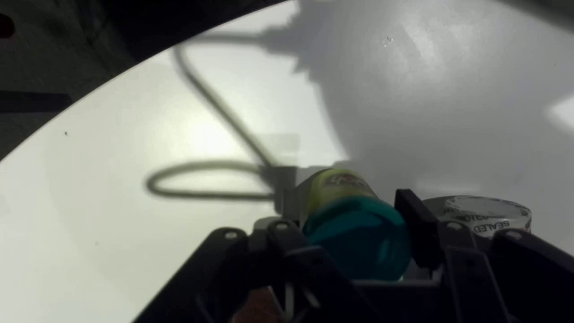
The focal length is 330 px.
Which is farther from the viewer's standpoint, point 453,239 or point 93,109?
point 93,109

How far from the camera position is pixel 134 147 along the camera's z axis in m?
0.20

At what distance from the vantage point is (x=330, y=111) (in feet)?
0.63

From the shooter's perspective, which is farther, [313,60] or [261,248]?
[313,60]

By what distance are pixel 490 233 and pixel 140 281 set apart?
206 millimetres

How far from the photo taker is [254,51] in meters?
0.18

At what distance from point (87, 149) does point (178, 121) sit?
0.06m

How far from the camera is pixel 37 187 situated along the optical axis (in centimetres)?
20.2

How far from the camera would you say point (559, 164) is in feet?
0.65

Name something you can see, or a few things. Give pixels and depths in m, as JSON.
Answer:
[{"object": "teal cup", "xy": [358, 238], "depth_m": 0.137}]

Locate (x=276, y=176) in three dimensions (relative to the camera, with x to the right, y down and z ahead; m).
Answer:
(-0.007, 0.008, 0.200)

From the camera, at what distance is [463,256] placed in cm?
9.9

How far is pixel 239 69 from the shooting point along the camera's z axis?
0.614 ft

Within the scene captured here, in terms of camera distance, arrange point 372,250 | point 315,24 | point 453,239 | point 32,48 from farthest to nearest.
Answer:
point 32,48 → point 315,24 → point 372,250 → point 453,239

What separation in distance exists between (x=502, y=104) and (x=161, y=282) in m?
0.24

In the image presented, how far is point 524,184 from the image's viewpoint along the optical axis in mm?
200

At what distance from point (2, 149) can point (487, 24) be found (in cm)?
123.7

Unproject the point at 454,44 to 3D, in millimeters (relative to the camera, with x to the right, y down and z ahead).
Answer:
(93, -66, 184)
